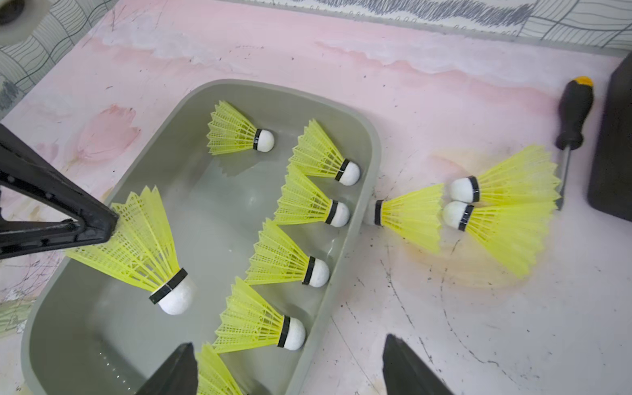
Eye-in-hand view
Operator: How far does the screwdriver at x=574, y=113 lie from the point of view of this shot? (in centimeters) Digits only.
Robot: 32.5
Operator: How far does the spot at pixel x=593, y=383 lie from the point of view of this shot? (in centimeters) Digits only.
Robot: 23.7
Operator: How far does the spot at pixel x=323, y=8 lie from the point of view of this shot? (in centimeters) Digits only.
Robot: 50.1
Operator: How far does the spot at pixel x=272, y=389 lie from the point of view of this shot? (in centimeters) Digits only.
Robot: 23.9
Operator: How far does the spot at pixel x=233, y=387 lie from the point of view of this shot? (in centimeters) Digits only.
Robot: 22.4
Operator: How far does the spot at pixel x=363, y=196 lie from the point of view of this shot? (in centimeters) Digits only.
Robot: 25.1
